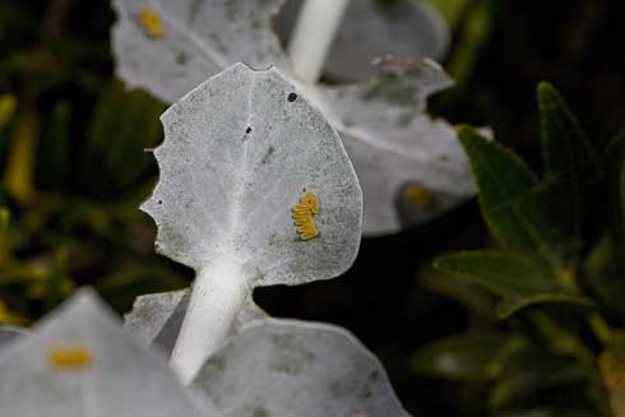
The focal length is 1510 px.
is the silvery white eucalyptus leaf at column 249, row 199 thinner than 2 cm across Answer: No.
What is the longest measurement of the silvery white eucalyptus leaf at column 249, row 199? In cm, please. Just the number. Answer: 4.8
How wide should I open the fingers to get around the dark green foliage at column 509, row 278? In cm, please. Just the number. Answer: 1.2
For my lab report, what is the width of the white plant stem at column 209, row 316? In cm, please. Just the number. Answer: 0.7
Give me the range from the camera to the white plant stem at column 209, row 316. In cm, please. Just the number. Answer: 22.3
